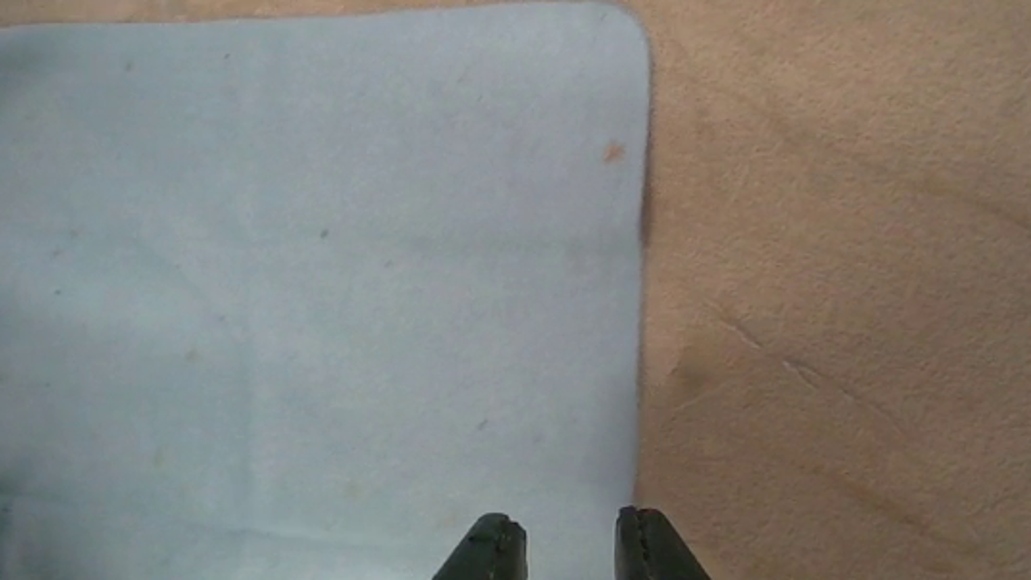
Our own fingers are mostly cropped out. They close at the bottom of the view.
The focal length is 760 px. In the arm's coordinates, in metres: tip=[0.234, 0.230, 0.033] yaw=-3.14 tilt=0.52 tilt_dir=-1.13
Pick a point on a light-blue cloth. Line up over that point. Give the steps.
Light-blue cloth: pixel (300, 289)
Where the gripper would land: (607, 509)
Offset right in the picture ≈ -0.055 m
Offset up in the picture ≈ 0.034 m
Picture right, in the arm's axes = (cos(yaw), sin(yaw)) = (cos(-3.14), sin(-3.14)) = (-1.000, -0.002)
Picture up, in the arm's axes = (-sin(yaw), cos(yaw)) = (0.002, -1.000)
Move = offset right * picture right + offset up * picture up = -0.055 * (-1.000, -0.002) + 0.034 * (0.002, -1.000) = (0.055, -0.034) m
New position = tip + move = (0.234, 0.230) + (0.055, -0.034) = (0.289, 0.196) m
Distance to move = sqrt(0.055^2 + (-0.034)^2) = 0.065 m
Lined up already (within 0.02 m)? 0.065 >= 0.02, so no
